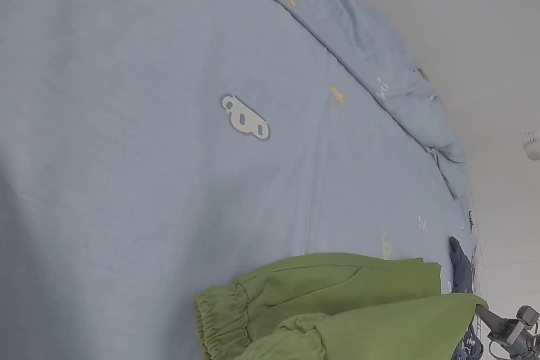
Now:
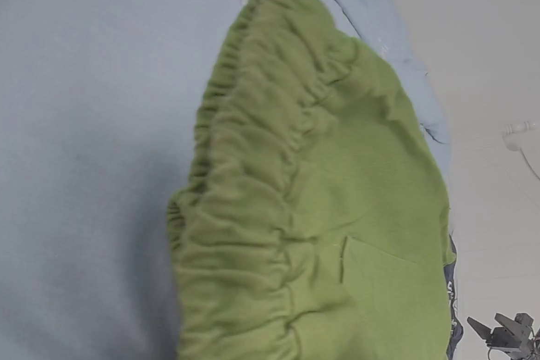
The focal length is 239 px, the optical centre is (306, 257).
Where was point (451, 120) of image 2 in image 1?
[471, 131]
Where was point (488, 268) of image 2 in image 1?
[513, 284]
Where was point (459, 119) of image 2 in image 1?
[480, 130]
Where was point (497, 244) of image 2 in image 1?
[522, 258]
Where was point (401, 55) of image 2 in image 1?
[402, 89]
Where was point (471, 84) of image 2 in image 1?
[490, 92]
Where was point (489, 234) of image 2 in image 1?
[513, 248]
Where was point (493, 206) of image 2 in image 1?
[517, 219]
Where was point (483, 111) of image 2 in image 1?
[503, 120]
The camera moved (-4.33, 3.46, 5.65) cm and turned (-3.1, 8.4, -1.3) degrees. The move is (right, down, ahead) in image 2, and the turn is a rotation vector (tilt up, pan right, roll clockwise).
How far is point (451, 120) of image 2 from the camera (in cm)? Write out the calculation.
Match in image 1: (471, 131)
Lens distortion: too large to triangulate
Depth by eye ≈ 118.3 cm
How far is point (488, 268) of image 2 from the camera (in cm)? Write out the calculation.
Match in image 1: (513, 284)
Lens distortion: too large to triangulate
Depth by eye ≈ 86.7 cm
